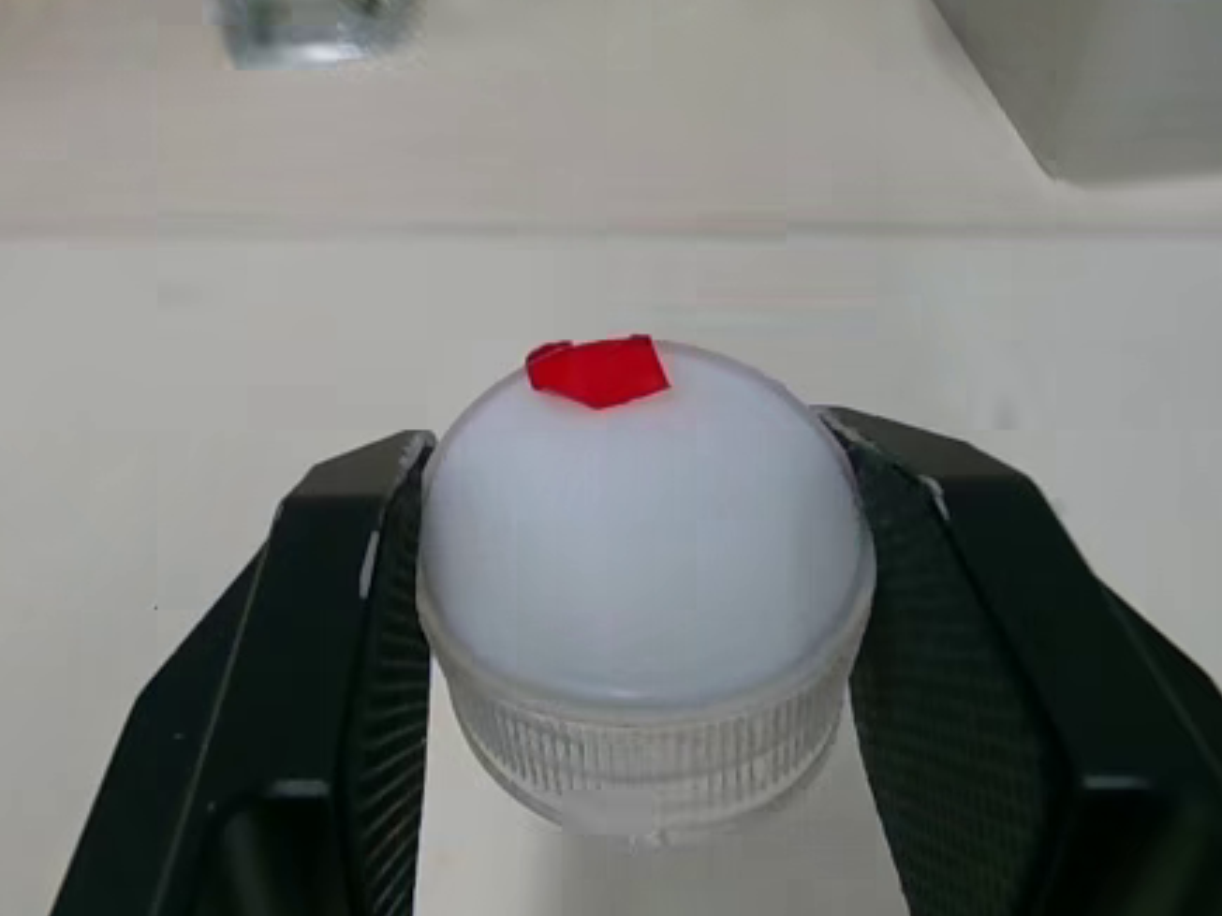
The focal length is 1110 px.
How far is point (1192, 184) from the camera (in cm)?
27.4
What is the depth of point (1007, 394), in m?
0.233
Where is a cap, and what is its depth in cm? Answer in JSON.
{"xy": [644, 566], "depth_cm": 7.8}
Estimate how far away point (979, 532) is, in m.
0.070
